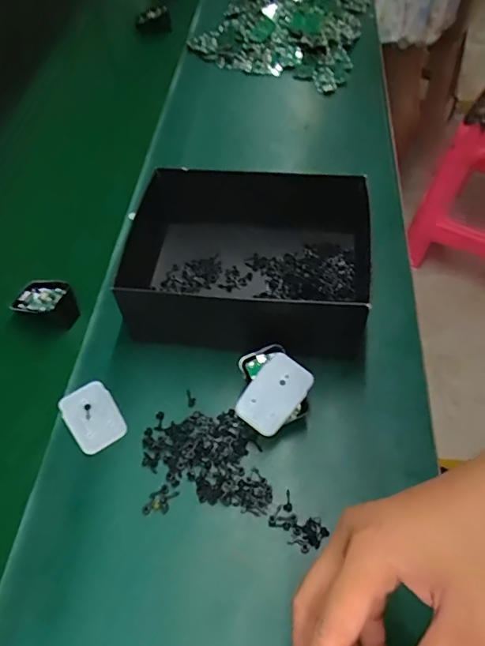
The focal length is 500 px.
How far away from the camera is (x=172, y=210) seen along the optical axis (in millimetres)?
594

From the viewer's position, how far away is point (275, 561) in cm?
39.1

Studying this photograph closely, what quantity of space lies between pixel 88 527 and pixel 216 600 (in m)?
0.117

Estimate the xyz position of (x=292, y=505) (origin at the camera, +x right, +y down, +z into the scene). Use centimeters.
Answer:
(4.1, 15.0, 41.0)

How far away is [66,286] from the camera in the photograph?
0.535m

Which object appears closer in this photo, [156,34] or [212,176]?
[212,176]

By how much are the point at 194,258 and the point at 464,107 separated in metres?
2.418

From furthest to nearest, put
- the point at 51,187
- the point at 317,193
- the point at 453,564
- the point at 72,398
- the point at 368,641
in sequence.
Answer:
1. the point at 51,187
2. the point at 317,193
3. the point at 72,398
4. the point at 368,641
5. the point at 453,564

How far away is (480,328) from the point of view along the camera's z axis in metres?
1.636

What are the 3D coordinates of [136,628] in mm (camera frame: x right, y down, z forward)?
(-78, 224, 368)

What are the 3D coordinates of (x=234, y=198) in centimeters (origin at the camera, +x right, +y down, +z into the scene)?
(-1.0, -14.3, 57.5)

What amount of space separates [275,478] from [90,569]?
0.161 metres

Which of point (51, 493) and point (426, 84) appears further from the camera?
point (426, 84)

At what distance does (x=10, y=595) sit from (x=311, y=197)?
456 millimetres

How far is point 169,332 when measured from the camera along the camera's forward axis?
496 mm

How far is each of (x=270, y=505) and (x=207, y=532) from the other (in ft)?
0.183

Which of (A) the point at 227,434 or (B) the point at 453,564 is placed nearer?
(B) the point at 453,564

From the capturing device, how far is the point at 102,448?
445 mm

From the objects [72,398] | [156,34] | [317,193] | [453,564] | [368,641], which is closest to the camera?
[453,564]

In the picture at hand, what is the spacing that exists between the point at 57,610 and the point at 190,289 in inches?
12.59

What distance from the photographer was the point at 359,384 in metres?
0.474

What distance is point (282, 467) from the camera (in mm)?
430

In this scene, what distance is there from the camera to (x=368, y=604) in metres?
0.231
